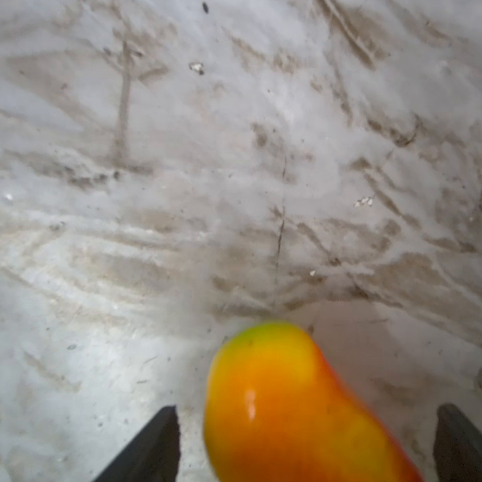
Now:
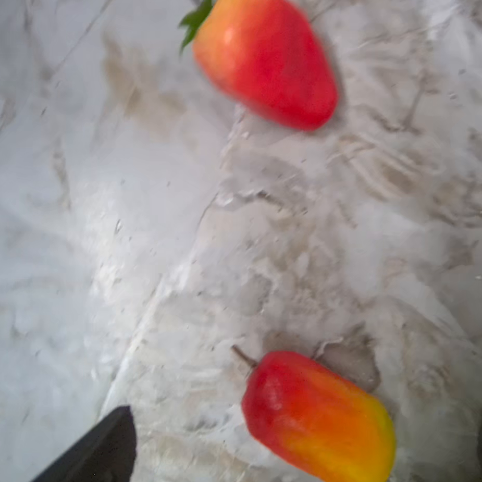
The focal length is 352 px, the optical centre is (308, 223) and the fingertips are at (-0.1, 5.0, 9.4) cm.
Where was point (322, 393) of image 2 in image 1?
out of view
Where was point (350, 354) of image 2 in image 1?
out of view
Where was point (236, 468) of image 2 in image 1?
out of view
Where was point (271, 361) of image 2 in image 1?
out of view
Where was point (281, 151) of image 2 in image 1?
out of view
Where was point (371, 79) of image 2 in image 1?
[9, 90]
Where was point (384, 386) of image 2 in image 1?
out of view
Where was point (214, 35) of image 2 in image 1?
out of view
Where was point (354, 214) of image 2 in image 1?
[68, 368]
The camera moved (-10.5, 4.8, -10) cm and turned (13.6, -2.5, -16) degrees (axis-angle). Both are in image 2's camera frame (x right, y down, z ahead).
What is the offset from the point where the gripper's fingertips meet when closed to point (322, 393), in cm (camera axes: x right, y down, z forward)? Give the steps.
In image 1: out of view, so can't triangulate
Depth by eye ≈ 15.6 cm
Right of the camera ≈ 0.6 cm
Down from the camera ≈ 7.0 cm
Offset = (right, down, depth) - fingertips = (0.6, 7.0, 15.6) - (-0.1, 5.0, 9.4) = (0.7, 2.0, 6.2) cm
Would closing now pinch that exact spot? no
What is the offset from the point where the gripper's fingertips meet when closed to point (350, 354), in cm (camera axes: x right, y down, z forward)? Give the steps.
In image 1: out of view, so can't triangulate
Depth by eye ≈ 19.2 cm
Right of the camera ≈ 2.3 cm
Down from the camera ≈ 6.7 cm
Offset = (right, down, depth) - fingertips = (2.3, 6.7, 19.2) - (-0.1, 5.0, 9.4) = (2.4, 1.7, 9.8) cm
Would closing now pinch that exact spot? no
